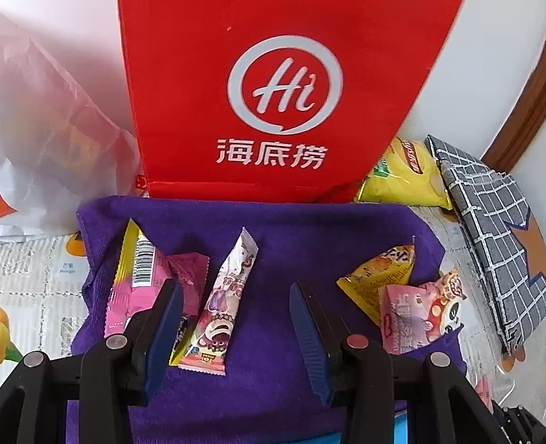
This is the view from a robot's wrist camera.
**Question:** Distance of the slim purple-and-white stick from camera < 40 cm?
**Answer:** yes

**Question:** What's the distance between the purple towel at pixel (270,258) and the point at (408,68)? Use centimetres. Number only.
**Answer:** 21.1

